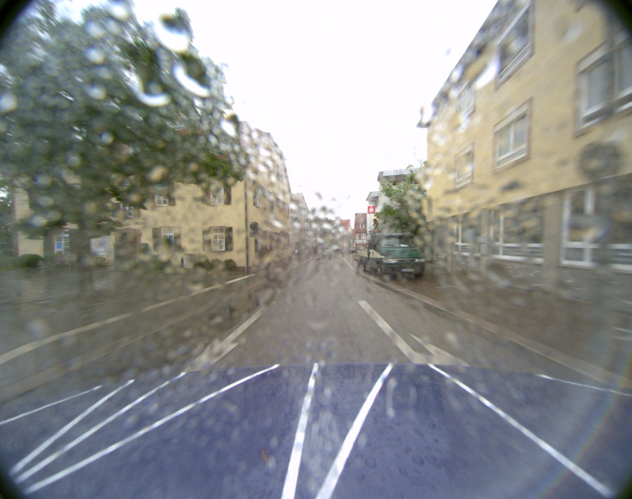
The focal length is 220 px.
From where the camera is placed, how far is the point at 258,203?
1534 centimetres

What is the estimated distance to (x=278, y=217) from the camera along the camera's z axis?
19.8m

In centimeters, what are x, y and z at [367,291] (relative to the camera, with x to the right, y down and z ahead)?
(188, 149, 830)

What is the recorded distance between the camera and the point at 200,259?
13437 millimetres

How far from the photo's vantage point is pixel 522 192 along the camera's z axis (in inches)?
295

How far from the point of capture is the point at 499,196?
341 inches

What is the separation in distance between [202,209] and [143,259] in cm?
450

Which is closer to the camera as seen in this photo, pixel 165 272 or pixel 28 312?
pixel 28 312

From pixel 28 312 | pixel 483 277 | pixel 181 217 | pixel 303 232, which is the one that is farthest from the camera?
pixel 303 232

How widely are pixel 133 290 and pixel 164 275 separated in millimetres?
4199

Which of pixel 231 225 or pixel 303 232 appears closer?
pixel 231 225

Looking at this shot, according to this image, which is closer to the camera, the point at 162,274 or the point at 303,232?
the point at 162,274

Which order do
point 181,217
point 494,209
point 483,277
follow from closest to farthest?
point 494,209
point 483,277
point 181,217

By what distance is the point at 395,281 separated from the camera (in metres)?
10.2

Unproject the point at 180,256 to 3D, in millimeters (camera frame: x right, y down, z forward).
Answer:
(-7574, 237, 12304)

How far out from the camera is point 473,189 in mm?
10313

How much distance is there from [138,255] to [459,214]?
768 inches

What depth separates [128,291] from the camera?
8.55 m

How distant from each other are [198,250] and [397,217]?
1738 centimetres

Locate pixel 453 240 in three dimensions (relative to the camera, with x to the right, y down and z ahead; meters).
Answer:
(7.65, -0.62, 12.44)

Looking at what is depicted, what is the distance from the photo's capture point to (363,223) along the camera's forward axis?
5556 cm

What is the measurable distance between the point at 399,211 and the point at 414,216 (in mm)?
4052

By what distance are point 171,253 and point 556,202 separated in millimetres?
18304
